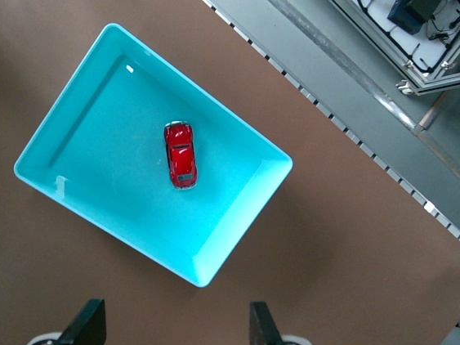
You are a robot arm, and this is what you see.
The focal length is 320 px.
Which side of the fingers is the red beetle toy at pixel (x=179, y=151) on, and how far over?
-> Left: 20 millimetres
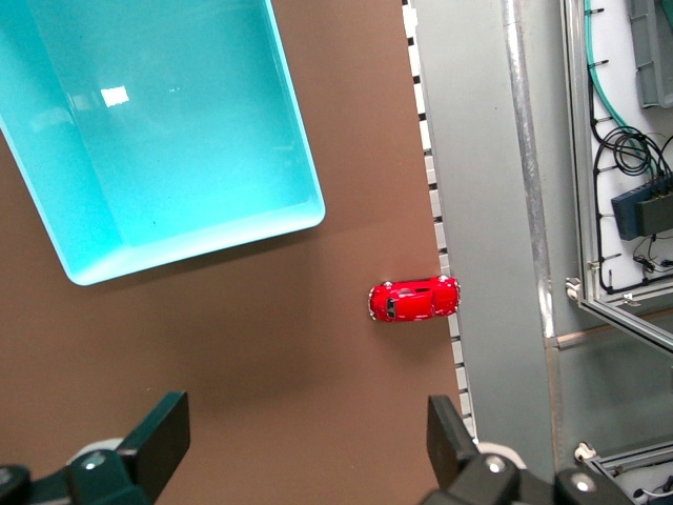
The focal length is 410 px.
Which side of the fingers is the red beetle toy at pixel (x=424, y=299) on, and how far over?
[a] left: 113 millimetres
[b] right: 113 millimetres
-> [b]
